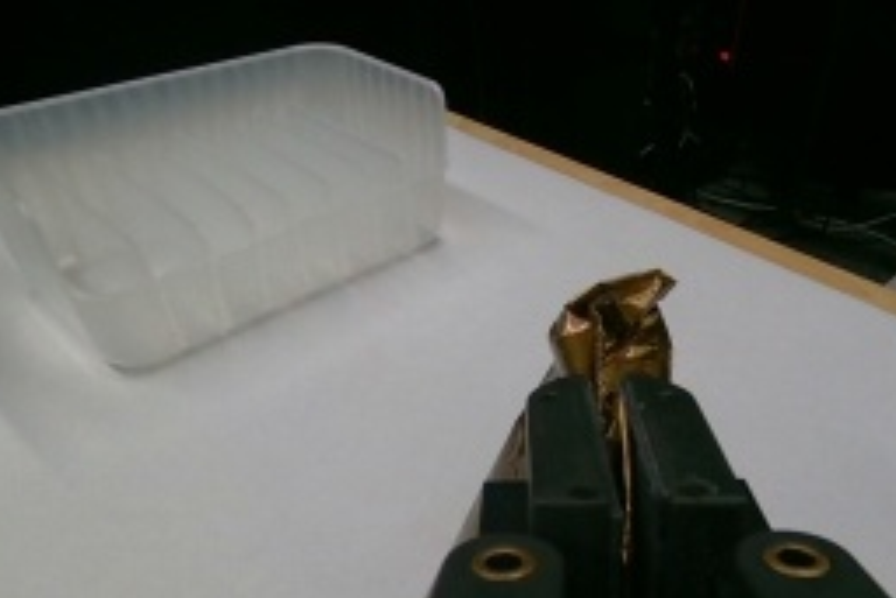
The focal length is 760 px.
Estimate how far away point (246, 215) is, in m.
0.499
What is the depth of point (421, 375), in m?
0.388
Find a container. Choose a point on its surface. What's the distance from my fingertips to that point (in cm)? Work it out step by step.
Where the fingertips would meet: pixel (601, 428), depth ≈ 11.2 cm
Container: pixel (208, 183), depth ≈ 48.2 cm
Ahead = object depth - fingertip depth = 48.2 - 11.2 = 37.0 cm
Right of the fingertips ≈ -22.1 cm
Down from the fingertips ≈ -13.4 cm
Distance = √(ahead² + right² + down²) = √(37.0² + (-22.1)² + (-13.4)²) = 45.1 cm
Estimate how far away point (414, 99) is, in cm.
46.7
